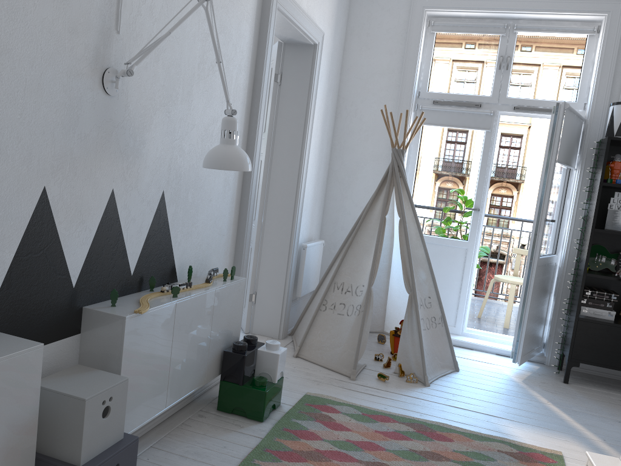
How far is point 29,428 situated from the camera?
4.79ft

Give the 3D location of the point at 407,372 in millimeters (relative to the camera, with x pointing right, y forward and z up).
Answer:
(623, 3465, -872)

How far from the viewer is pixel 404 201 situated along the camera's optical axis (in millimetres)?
3658

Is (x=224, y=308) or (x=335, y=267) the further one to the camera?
(x=335, y=267)

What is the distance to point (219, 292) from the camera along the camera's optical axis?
2.46 meters

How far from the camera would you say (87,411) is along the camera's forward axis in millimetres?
1555

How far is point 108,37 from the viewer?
5.82ft

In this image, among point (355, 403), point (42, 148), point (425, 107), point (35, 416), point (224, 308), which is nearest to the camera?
point (35, 416)

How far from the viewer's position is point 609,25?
378 cm

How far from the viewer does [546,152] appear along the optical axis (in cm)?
361

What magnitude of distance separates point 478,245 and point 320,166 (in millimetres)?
1419

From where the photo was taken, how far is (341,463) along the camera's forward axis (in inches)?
87.9

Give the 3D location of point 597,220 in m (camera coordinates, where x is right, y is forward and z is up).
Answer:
(2.06, 3.85, 0.12)

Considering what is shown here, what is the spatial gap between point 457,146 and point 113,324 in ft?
10.7

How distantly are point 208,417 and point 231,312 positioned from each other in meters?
0.50

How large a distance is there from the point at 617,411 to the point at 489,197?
76.2 ft

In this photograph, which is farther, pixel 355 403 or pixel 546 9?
pixel 546 9

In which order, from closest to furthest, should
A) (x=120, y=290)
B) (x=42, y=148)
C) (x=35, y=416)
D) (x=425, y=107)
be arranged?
1. (x=35, y=416)
2. (x=42, y=148)
3. (x=120, y=290)
4. (x=425, y=107)

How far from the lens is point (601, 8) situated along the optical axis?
3787 mm

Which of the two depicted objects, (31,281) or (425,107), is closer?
(31,281)

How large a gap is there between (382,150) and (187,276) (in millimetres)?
2346

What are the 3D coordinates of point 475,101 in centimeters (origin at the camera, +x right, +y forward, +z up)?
(129, 423, 107)

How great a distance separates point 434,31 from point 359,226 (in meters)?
1.81
